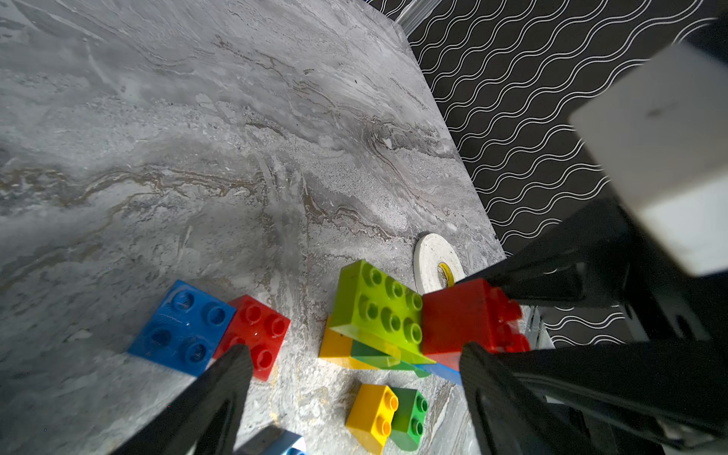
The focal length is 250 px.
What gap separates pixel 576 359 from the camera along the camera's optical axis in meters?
0.094

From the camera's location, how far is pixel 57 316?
11.8cm

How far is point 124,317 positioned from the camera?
133mm

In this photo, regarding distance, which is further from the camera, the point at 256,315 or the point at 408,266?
the point at 408,266

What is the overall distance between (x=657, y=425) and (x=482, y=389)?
0.263 ft

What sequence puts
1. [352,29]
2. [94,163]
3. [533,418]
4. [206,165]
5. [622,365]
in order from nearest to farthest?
1. [533,418]
2. [622,365]
3. [94,163]
4. [206,165]
5. [352,29]

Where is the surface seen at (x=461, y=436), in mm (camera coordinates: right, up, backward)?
(114, -228, -281)

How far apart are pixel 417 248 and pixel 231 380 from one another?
0.284 metres

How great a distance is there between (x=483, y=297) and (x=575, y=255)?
0.042m

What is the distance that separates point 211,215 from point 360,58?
362 millimetres

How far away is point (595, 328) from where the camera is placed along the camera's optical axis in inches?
21.41

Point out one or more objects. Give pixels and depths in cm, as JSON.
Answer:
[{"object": "lime green oblong brick", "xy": [378, 308], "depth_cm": 12.8}, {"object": "red square brick", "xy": [255, 331], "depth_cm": 13.9}, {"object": "blue square brick", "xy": [183, 327], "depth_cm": 11.8}]

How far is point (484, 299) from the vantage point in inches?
4.87

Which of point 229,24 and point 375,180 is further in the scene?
point 375,180

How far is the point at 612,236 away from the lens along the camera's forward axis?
10.3 centimetres

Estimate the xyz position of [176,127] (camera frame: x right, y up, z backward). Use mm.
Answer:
(-131, 59, -184)

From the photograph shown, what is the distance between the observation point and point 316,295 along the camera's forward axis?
216 mm

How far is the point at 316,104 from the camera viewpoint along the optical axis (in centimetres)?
30.3
